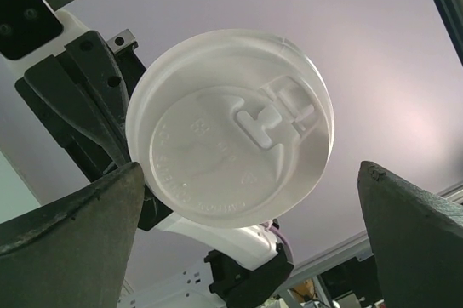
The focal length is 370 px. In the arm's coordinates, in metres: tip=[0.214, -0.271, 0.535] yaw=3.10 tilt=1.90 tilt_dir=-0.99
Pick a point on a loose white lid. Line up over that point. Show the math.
Loose white lid: at (227, 132)
Going straight down, the gripper lands at: (250, 168)
Gap right in the image ≈ -0.018 m
Gap up in the image ≈ -0.005 m, ignoring height (the point only appears above the landing spot because of the viewpoint)
Image right, in the arm's axes = (cos(yaw), sin(yaw)) = (cos(3.10), sin(3.10)) = (-0.999, 0.042)
Image up, in the arm's axes = (-sin(yaw), cos(yaw)) = (-0.042, -0.999)
Move = gap right × image right + gap up × image up = -0.018 × (-0.999, 0.042) + (-0.005) × (-0.042, -0.999) = (0.018, 0.004) m
Goal = tip + move = (0.214, -0.271) + (0.018, 0.004) = (0.232, -0.267) m
Length of the move = √(0.018² + 0.004²) = 0.018 m
Already lined up (within 0.02 m)? 0.018 < 0.02, so yes
